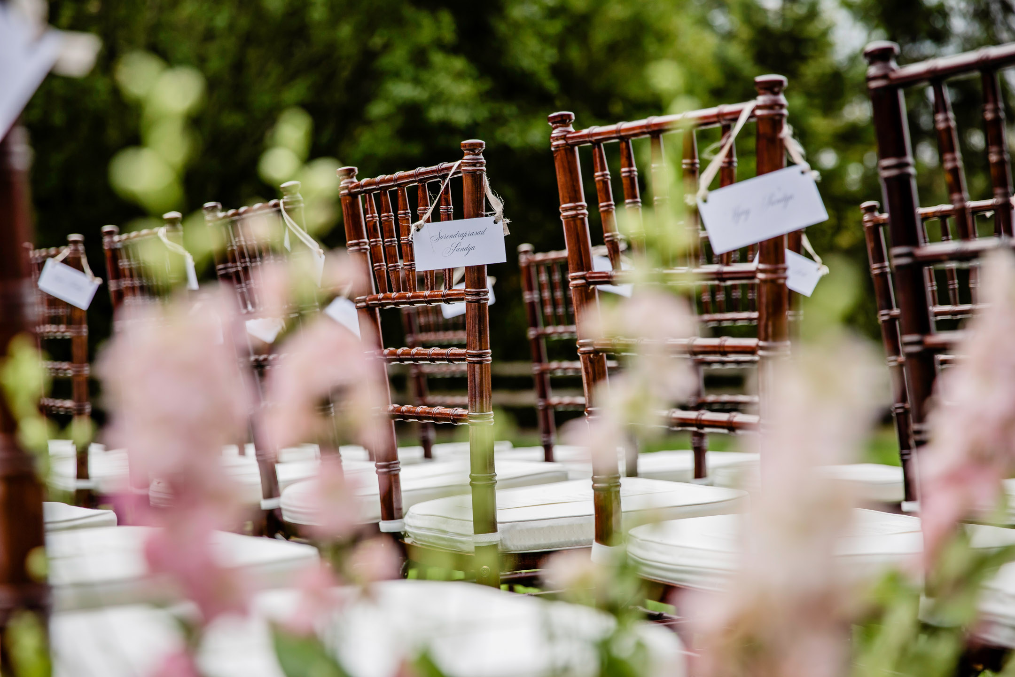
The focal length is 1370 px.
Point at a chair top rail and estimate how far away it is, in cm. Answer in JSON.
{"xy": [651, 124], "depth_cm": 175.0}
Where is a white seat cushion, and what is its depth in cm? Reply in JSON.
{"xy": [563, 514], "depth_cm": 194.6}
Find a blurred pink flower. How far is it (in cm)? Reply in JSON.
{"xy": [184, 435], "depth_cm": 99.5}
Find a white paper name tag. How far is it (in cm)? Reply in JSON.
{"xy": [761, 208], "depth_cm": 157.0}
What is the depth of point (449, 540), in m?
1.924
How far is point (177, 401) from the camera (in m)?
0.990
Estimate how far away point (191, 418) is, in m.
0.994
